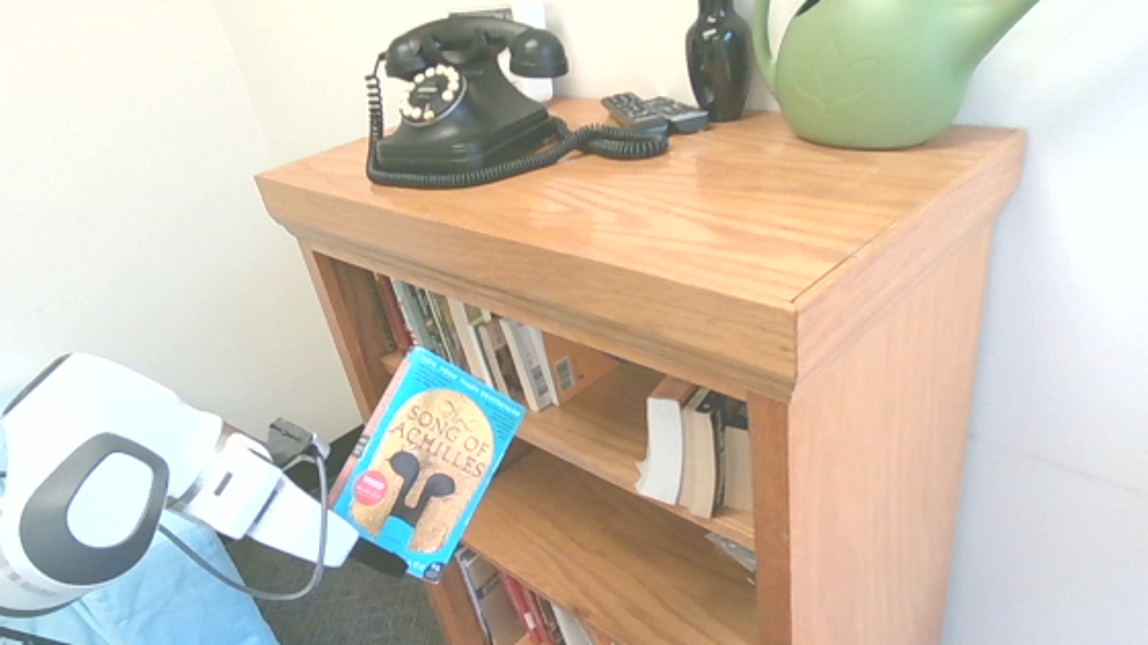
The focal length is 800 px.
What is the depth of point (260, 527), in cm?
63.2
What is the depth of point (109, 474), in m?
0.573
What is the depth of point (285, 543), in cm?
63.4
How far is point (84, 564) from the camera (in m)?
0.553
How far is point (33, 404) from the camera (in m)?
0.574
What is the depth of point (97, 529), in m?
0.560
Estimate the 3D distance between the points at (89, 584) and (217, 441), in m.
0.142
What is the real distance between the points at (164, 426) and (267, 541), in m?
0.120
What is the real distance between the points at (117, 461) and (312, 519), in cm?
14.5
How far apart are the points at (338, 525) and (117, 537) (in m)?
0.157
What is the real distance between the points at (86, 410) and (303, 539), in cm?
18.4
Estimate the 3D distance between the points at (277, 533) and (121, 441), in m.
0.132
